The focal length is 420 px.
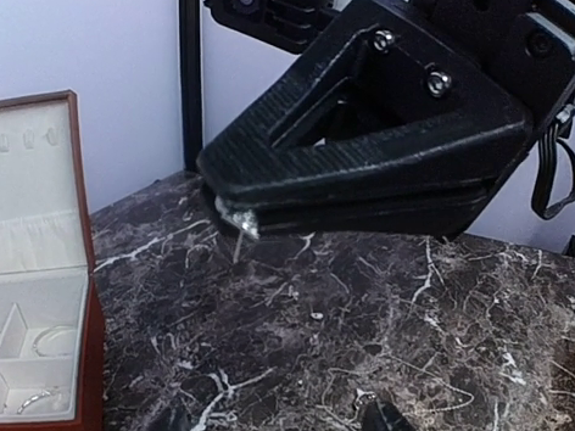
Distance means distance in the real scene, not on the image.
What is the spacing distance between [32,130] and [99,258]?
0.206 m

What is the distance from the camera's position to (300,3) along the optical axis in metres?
0.145

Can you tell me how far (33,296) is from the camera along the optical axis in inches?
13.44

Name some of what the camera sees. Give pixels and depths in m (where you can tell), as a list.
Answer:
- thin chain (442,401)
- tiny sparkling silvery stud (243,223): 0.088 m
- small ring (366,396)

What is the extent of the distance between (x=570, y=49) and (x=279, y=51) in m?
0.668

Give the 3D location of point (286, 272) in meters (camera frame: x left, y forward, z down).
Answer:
(0.001, 0.482, 0.065)

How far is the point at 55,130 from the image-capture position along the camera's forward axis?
1.114 feet

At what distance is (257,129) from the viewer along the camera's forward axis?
9.3 cm

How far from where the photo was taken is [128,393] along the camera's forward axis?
306 millimetres

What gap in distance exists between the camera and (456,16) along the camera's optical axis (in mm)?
104

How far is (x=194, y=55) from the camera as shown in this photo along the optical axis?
75.1 cm

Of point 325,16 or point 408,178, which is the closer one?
point 408,178

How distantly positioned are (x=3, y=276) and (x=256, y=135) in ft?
1.232

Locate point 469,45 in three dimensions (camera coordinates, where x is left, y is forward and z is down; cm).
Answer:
(-5.2, 10.4, -4.7)

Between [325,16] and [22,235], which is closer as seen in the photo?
[325,16]

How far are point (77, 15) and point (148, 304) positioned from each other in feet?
1.430

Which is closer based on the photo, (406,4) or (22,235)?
(406,4)

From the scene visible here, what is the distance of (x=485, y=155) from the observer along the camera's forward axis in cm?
9.4
